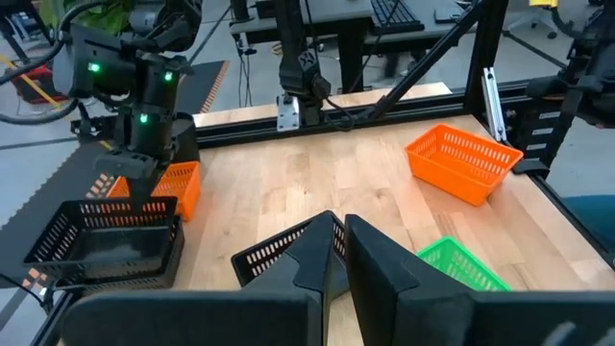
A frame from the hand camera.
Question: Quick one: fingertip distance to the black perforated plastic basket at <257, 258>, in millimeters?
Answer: 346 millimeters

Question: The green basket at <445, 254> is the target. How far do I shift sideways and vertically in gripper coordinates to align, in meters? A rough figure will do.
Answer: right 0.16 meters, then down 0.17 meters

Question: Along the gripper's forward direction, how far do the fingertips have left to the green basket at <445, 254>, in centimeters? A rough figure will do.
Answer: 24 centimeters

